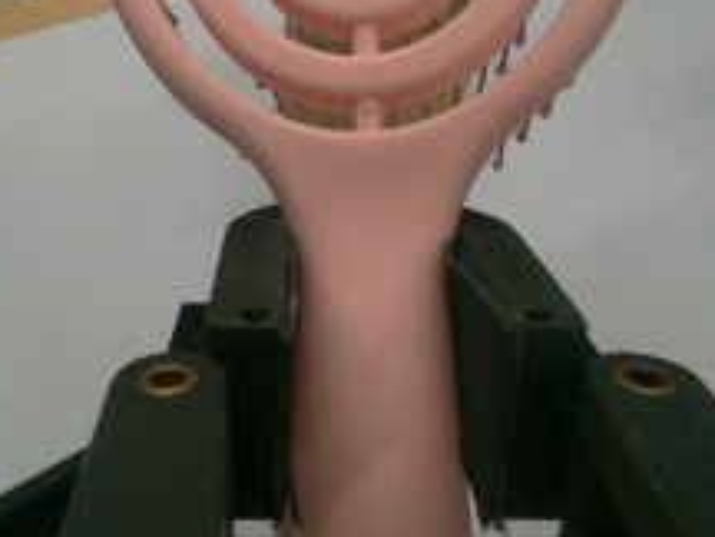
Input: The hairbrush handle at (369, 376) — depth?
Output: Close to 8.1 cm.
Input: The point at (670, 396) — depth?
Output: Close to 6.6 cm.
Input: The point at (428, 91) — depth?
Output: Close to 8.0 cm.
